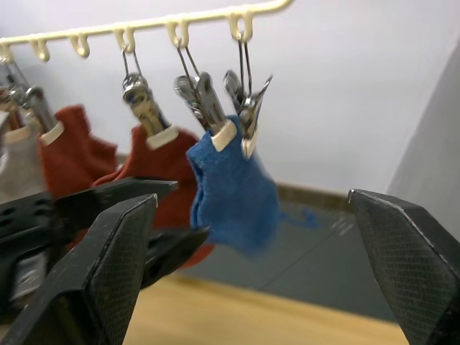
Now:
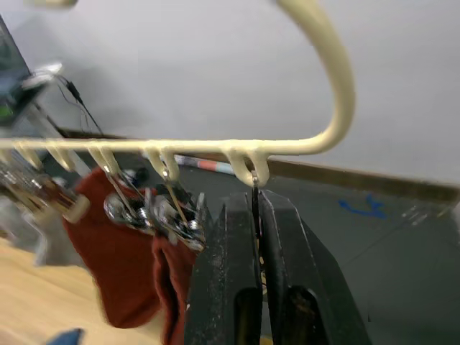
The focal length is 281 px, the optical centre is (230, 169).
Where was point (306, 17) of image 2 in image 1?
out of view
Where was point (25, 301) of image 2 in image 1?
out of view
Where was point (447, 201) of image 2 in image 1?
hidden
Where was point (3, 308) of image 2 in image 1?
out of view
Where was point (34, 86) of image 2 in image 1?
out of view
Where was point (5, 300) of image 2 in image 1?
out of view
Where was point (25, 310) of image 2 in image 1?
out of view
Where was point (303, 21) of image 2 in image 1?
out of view
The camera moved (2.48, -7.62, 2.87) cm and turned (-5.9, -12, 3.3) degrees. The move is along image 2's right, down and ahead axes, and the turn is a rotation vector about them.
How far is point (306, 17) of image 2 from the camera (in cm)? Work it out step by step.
In image 1: out of view, so can't triangulate
Estimated depth ≈ 6.7 cm
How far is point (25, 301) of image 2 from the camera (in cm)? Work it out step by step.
In image 1: out of view, so can't triangulate
Estimated depth ≈ 38.4 cm
